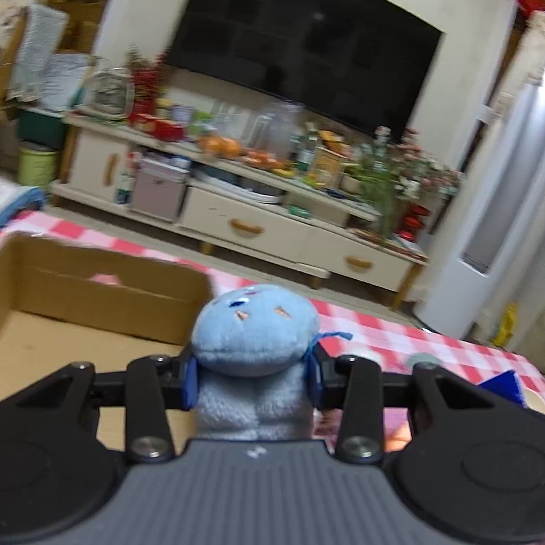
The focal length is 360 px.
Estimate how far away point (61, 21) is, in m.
1.128
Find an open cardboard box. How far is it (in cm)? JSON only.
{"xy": [31, 306], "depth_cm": 31.3}
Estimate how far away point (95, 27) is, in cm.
131.2
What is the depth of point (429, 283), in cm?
152.2
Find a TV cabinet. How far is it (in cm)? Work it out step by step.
Location: (259, 219)
Opposite edges: (226, 247), (253, 168)
Apparent span = √((253 − 226)² + (247 − 168)²) = 83 px
Physical span ≈ 33.4 cm
Depth = focal length × physical span / apparent span = 360 × 33.4 / 83 = 144.9 cm
